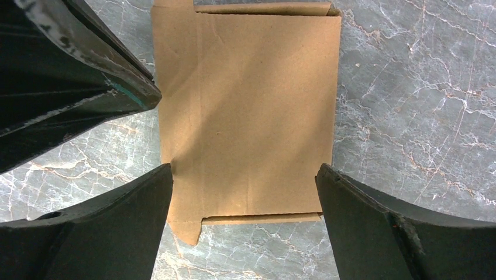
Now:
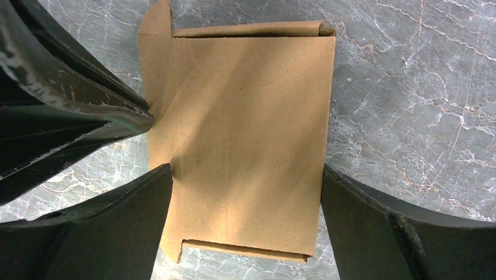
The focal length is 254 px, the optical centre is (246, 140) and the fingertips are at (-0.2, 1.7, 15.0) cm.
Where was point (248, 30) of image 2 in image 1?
[268, 8]
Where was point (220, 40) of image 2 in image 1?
[242, 16]
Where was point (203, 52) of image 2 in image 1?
[225, 28]
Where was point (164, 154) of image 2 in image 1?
[180, 135]
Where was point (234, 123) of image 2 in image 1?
[255, 95]
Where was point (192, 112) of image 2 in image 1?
[213, 85]
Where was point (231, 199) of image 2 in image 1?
[252, 169]
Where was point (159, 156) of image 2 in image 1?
[175, 137]
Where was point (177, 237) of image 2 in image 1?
[196, 216]
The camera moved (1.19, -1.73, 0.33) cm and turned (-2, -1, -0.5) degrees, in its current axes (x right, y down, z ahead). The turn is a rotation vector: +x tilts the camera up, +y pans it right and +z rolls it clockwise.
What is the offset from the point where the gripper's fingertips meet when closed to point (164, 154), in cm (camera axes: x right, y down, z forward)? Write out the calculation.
Match in image 1: (180, 135)
Lens distortion: small
Corrected for the turn = (180, 135) rotated by (2, 1, 0.5) degrees = (185, 126)
Parallax in y = 126 - 154 = -28 px
Pixels from centre = 126 - 140 = -14 px
Depth = (focal length * move down - pixels from centre * move ahead) / parallax = (254 * (-1.73) - (-14) * 0.33) / (-28) = (-439.42 - (-4.62)) / (-28) = -434.8 / (-28) = 15.5 cm
Right of the camera = (x - centre x) * depth / focal length = (164 - 246) * 15.5 / 254 = -5.0 cm
Down from the camera = (y - centre y) * depth / focal length = (154 - 140) * 15.5 / 254 = 0.9 cm
From the fingertips = (right, down, depth) - fingertips = (-5.0, 0.9, 15.5) - (-0.2, 1.7, 15.0) = (-4.8, -0.8, 0.5) cm
Between the fingers? maybe
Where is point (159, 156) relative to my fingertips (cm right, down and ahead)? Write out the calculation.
Match in image 1: (175, 137)
Lens distortion: small
Corrected for the turn = (175, 137) rotated by (2, 1, 0.5) degrees = (180, 128)
Parallax in y = 128 - 156 = -28 px
Pixels from centre = 128 - 140 = -12 px
Depth = (focal length * move down - pixels from centre * move ahead) / parallax = (254 * (-1.73) - (-12) * 0.33) / (-28) = (-439.42 - (-3.96)) / (-28) = -435.46 / (-28) = 15.6 cm
Right of the camera = (x - centre x) * depth / focal length = (159 - 246) * 15.6 / 254 = -5.3 cm
Down from the camera = (y - centre y) * depth / focal length = (156 - 140) * 15.6 / 254 = 1.0 cm
From the fingertips = (right, down, depth) - fingertips = (-5.3, 1.0, 15.6) - (-0.2, 1.7, 15.0) = (-5.1, -0.7, 0.6) cm
Between the fingers? no
